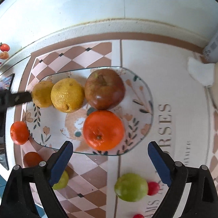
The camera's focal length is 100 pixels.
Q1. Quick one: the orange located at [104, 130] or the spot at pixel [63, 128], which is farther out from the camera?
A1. spot at pixel [63, 128]

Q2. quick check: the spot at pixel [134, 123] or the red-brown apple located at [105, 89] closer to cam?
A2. red-brown apple located at [105, 89]

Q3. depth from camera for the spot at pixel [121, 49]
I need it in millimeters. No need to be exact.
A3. 222

